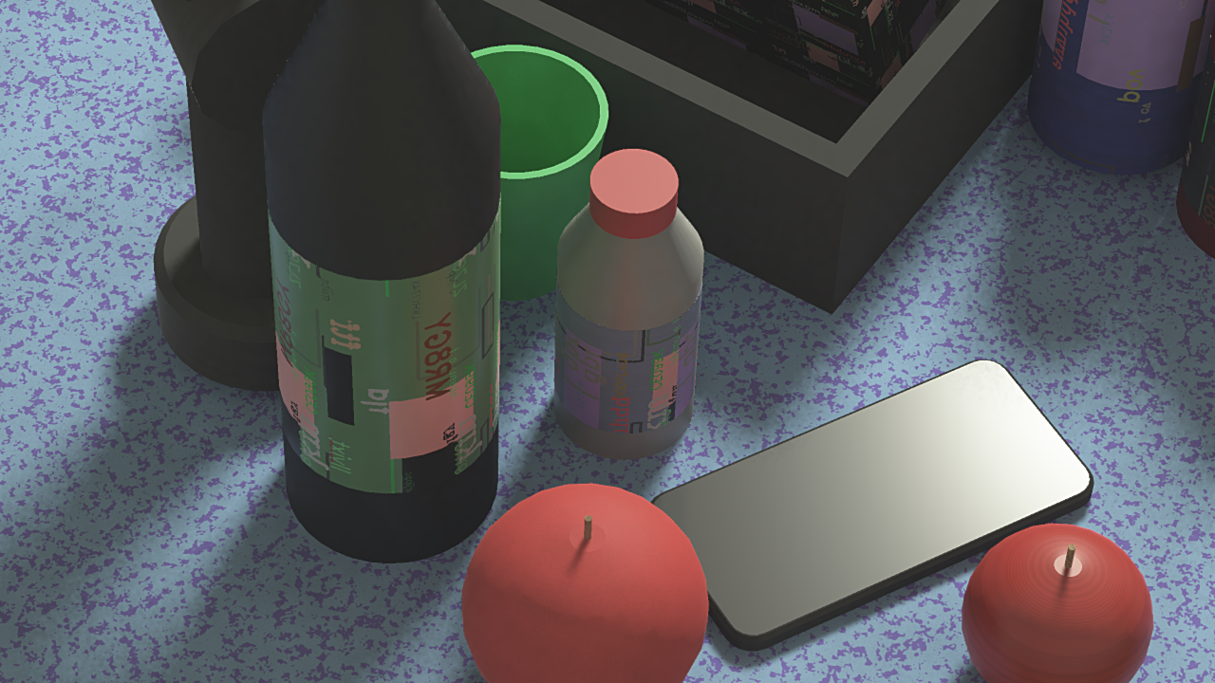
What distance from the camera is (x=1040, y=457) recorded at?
4.240 feet

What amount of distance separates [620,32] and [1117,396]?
0.846ft

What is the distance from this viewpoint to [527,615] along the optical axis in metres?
1.171

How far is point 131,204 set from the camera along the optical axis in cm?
137.2

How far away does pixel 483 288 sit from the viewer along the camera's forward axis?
118.2 cm

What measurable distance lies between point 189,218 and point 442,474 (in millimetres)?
158

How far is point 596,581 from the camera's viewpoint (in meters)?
1.169

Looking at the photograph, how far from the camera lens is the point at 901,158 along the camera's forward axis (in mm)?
1333

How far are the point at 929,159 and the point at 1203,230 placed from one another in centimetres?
10.7

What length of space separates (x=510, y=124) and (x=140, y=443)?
0.183m

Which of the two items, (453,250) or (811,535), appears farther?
(811,535)

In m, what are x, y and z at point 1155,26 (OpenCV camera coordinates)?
(0.202, -0.116, 1.327)

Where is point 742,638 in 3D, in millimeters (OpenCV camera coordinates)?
(47, 102, 1238)

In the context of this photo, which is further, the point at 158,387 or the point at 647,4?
the point at 647,4

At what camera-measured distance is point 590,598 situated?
3.830 feet

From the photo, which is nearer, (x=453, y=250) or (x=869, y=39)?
(x=453, y=250)

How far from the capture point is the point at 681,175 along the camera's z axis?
1342 millimetres
